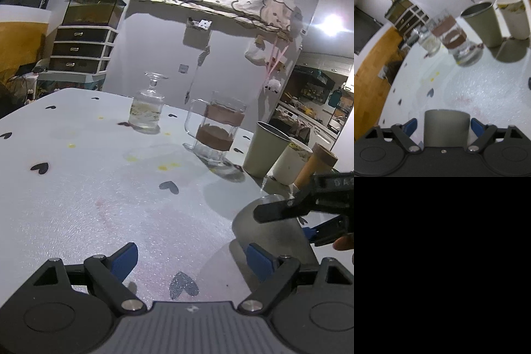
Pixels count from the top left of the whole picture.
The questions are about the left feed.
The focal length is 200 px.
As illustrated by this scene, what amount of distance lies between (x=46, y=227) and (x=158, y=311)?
0.17 m

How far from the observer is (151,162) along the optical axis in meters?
0.33

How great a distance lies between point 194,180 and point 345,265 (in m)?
0.32

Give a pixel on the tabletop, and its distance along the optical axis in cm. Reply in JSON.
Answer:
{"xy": [83, 196], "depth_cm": 22.3}

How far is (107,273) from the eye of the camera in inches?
3.09

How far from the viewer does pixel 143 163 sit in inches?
12.57

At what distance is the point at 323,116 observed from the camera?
7.783 ft

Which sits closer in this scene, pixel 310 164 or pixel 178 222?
pixel 178 222

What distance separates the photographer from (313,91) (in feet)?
8.68

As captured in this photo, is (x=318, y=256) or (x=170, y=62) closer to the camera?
(x=318, y=256)

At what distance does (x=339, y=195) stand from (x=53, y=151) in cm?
36.6

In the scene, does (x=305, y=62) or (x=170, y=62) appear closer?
(x=170, y=62)

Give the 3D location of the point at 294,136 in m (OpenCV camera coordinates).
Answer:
(0.909, -0.342, 1.390)

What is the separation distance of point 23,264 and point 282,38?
57.96 inches

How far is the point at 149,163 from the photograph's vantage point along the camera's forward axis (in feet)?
1.07

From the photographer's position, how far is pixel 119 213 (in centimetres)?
21.8

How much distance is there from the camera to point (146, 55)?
42.55 inches

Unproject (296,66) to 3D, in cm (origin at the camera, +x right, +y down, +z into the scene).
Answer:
(195.6, -196.7, 263.7)
